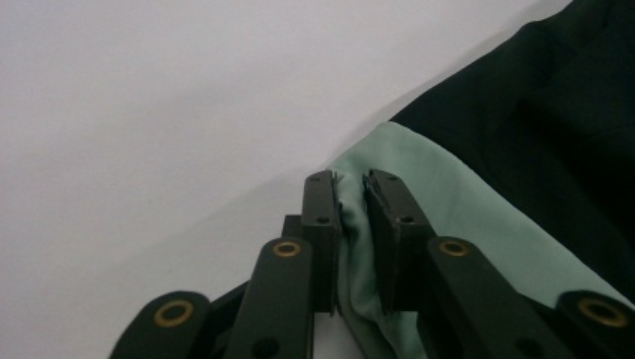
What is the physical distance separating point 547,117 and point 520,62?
39mm

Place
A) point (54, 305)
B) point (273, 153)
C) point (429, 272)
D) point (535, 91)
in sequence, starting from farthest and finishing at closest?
point (535, 91) → point (273, 153) → point (54, 305) → point (429, 272)

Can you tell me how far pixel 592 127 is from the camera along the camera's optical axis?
14.3 centimetres

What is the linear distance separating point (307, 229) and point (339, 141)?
0.06 meters

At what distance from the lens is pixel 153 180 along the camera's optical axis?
109mm

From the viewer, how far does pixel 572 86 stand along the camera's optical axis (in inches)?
6.60

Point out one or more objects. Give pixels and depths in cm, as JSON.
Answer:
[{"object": "green fabric", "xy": [450, 202], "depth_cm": 10.9}]

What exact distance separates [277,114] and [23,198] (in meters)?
0.09

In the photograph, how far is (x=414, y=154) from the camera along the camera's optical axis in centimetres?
11.6

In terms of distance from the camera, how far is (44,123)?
0.11 metres

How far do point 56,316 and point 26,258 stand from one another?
2.0 centimetres

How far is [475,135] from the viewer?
139 millimetres

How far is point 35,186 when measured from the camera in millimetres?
102

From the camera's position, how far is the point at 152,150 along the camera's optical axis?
114mm

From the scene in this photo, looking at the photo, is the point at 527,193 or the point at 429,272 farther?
the point at 527,193

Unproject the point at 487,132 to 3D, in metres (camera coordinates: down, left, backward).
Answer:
(-0.020, -0.075, -0.142)

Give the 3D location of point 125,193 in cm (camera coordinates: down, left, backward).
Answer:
(0.5, 6.3, -10.5)
